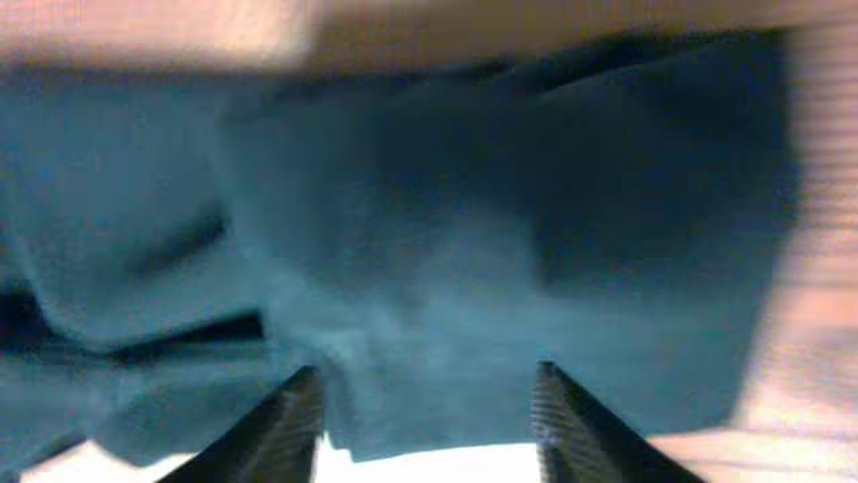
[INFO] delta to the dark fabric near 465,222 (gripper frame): 0.013 metres right; 0.019 metres up; 0.056 metres forward.
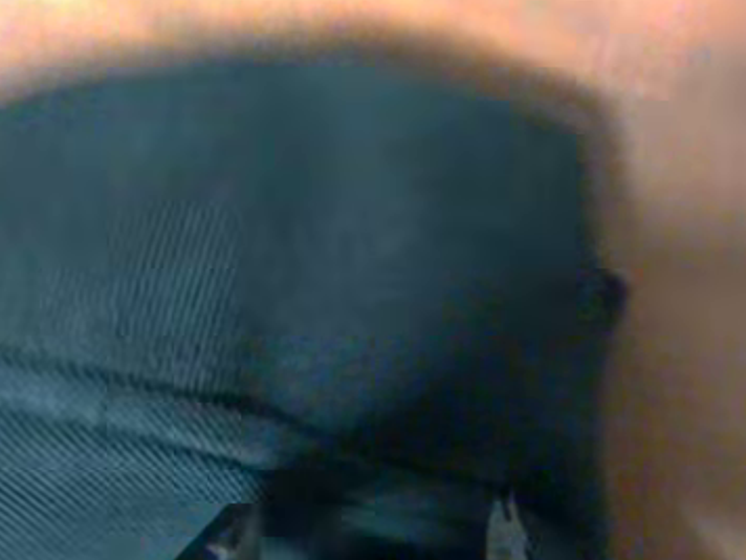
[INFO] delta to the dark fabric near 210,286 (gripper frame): 0.031 metres left; 0.020 metres up; 0.049 metres forward.
